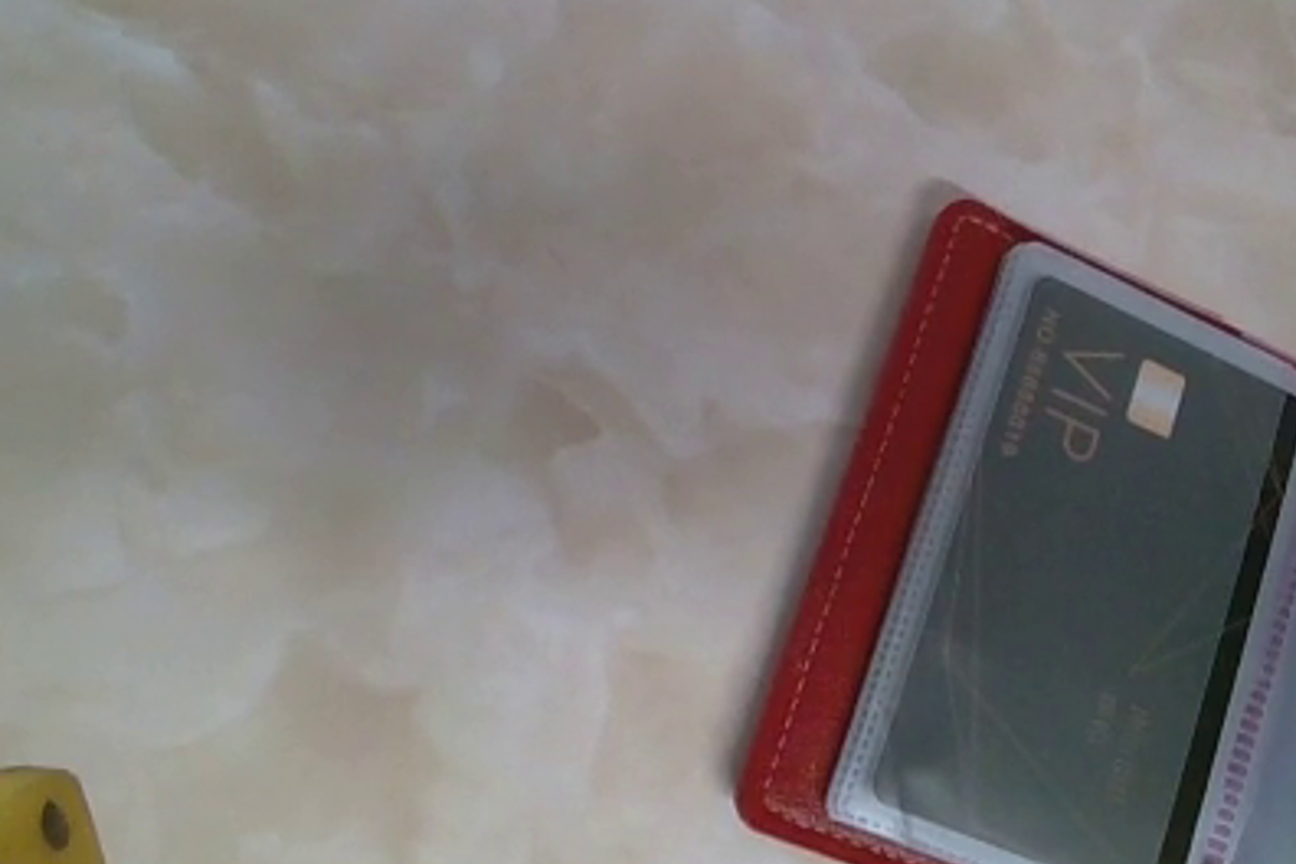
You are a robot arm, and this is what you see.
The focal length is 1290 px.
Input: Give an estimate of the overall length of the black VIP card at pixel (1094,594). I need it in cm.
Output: about 8.5 cm
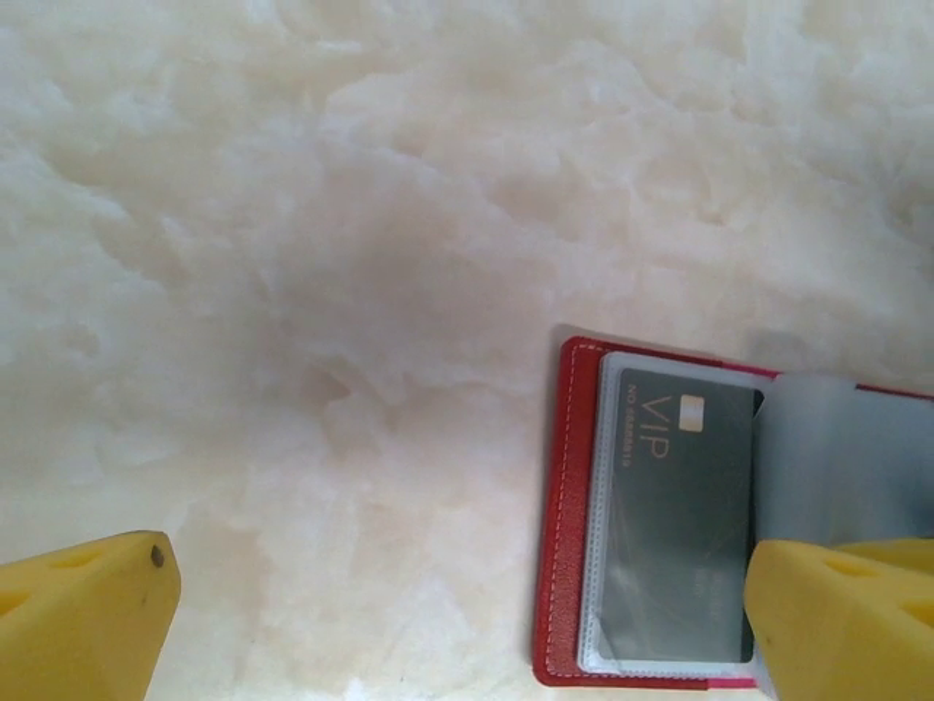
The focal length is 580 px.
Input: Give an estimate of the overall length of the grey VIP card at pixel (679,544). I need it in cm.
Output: about 8.6 cm
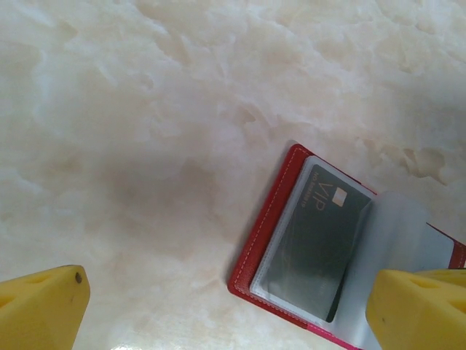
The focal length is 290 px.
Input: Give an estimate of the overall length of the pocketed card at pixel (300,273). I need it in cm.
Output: about 9.5 cm
